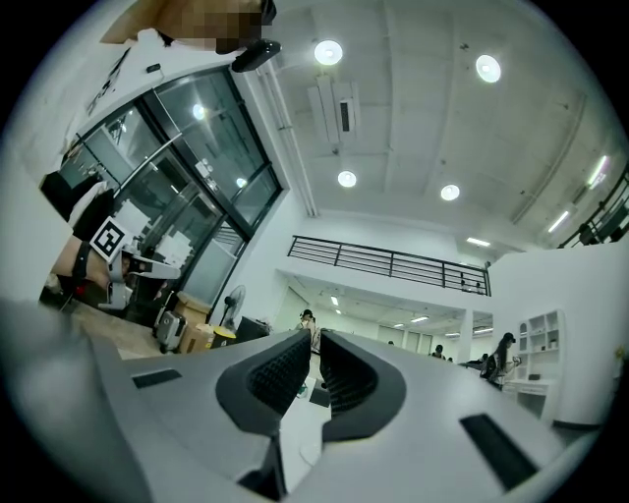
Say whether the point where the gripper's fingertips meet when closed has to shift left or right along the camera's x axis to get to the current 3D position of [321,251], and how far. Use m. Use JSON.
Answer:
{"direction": "right", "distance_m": 0.200}

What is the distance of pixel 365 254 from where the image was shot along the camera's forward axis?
3.935m

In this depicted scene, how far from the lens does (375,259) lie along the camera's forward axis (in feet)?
12.511

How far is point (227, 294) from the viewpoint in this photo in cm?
271.2

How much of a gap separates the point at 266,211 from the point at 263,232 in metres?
0.696

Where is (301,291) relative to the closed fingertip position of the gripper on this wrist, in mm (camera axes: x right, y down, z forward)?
(-519, 1294, 5392)

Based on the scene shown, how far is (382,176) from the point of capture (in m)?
4.035

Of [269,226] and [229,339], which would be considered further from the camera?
[269,226]

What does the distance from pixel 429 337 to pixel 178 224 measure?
28.895 ft

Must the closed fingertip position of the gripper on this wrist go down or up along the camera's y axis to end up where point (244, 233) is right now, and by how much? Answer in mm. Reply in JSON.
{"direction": "up", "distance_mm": 570}

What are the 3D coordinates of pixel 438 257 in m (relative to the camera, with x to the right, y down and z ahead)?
(3.376, 0.058, 3.364)

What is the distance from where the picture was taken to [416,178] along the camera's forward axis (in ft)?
11.907

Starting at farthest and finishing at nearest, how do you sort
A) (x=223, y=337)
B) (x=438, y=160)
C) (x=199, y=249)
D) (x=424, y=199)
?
(x=424, y=199) > (x=438, y=160) > (x=199, y=249) > (x=223, y=337)

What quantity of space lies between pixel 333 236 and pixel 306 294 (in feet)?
8.565

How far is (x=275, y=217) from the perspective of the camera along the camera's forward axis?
3656 mm

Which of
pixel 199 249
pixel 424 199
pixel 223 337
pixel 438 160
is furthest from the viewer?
pixel 424 199

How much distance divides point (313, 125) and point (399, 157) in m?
2.540

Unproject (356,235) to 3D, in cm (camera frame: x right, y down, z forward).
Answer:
(122.5, -60.9, 430.3)

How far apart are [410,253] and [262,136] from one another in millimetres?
4810

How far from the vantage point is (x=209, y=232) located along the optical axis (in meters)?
2.401

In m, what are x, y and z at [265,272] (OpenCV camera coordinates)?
(-1.261, 0.433, 3.673)

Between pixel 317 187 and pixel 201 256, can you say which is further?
pixel 317 187

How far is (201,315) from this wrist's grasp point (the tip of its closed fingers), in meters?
2.736

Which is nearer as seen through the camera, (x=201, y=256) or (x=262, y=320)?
(x=201, y=256)

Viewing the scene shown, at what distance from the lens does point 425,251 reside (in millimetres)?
3549

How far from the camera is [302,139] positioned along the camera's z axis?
366.2 cm

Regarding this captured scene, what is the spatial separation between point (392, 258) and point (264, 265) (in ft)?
10.828
